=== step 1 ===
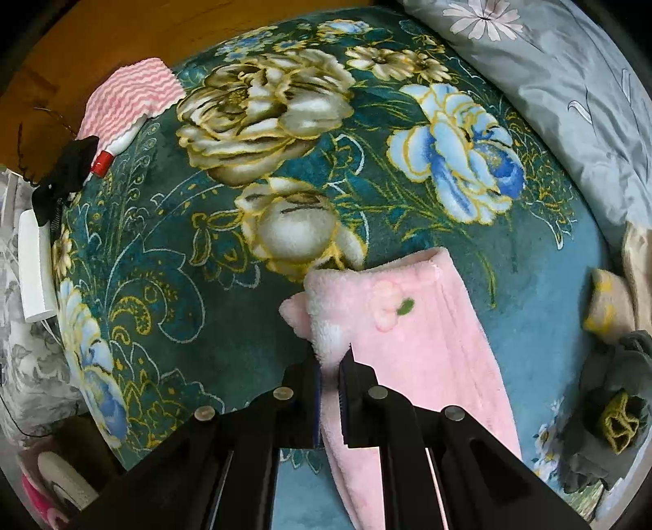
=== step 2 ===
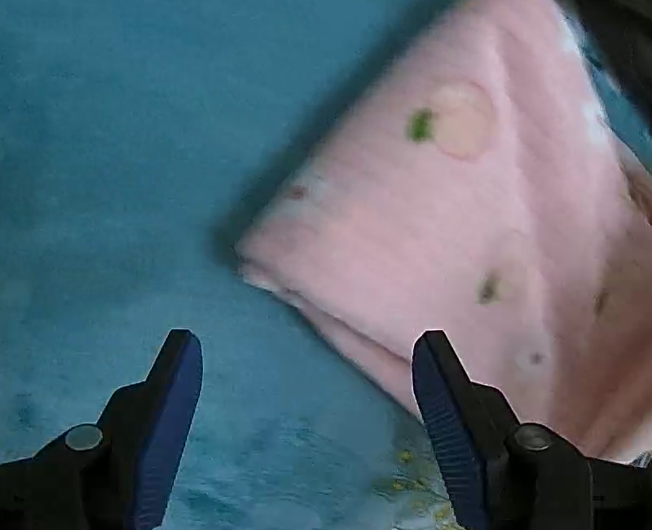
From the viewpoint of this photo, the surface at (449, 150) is 24.3 cm away.
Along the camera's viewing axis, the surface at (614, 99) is 33.5 cm out.
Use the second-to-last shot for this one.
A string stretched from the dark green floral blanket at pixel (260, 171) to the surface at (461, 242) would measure 20.0 cm.
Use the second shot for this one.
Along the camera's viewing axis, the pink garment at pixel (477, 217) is 25.9 cm out.
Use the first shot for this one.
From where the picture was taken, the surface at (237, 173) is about 21.4 cm away.
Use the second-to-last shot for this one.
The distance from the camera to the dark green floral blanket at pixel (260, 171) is 21.5 cm.
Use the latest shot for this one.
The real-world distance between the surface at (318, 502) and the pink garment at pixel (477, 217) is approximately 21.9 cm.
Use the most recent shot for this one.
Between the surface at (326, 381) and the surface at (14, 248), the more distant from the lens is the surface at (326, 381).
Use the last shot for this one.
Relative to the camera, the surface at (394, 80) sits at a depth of 24.1 cm.
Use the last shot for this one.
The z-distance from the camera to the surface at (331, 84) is 26.7 cm.
